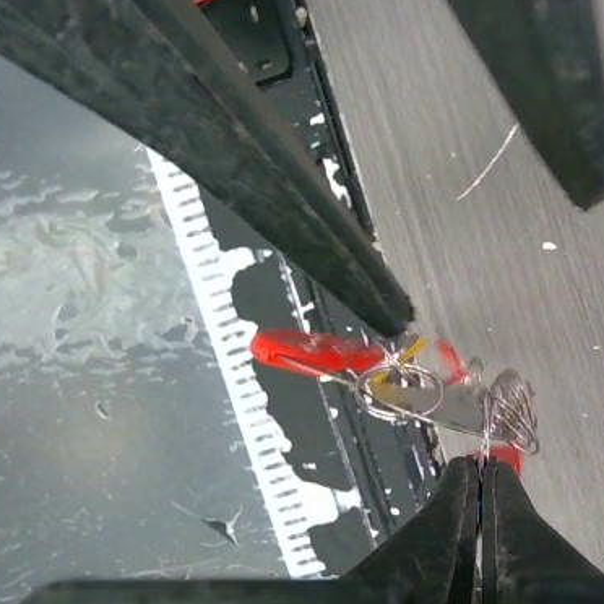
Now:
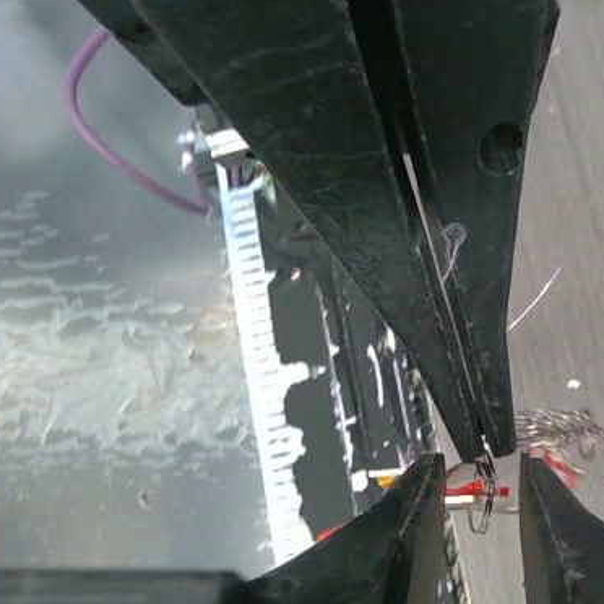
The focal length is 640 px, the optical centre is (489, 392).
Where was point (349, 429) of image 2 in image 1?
[308, 316]
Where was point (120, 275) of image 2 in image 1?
[16, 158]
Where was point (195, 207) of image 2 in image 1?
hidden
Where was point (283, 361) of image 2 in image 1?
[222, 247]
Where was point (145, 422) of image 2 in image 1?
[84, 328]
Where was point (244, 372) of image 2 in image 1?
[182, 263]
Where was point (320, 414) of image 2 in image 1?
[273, 303]
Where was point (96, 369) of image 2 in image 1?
[16, 273]
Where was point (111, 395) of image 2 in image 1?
[40, 301]
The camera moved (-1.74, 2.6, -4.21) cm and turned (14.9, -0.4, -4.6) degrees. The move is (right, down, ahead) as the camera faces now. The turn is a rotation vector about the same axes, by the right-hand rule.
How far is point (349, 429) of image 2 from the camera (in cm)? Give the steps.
Match in image 1: (308, 316)
Lens distortion: small
With the camera's turn undone = (308, 316) rotated by (-14.9, 0.4, 4.6) degrees = (313, 469)
Disparity in y = 469 - 429 = 40 px
Pixels from centre = 469 - 392 = 77 px
Depth = (focal length × move down - pixels from centre × move ahead) / disparity = (640 × 2.6 - 77 × (-4.21)) / 40 = (1664 - (-324.17)) / 40 = 1988.17 / 40 = 49.7 cm
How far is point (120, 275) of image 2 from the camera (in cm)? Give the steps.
Match in image 1: (16, 158)
Lens distortion: too large to triangulate
Estimated depth ≈ 51.9 cm
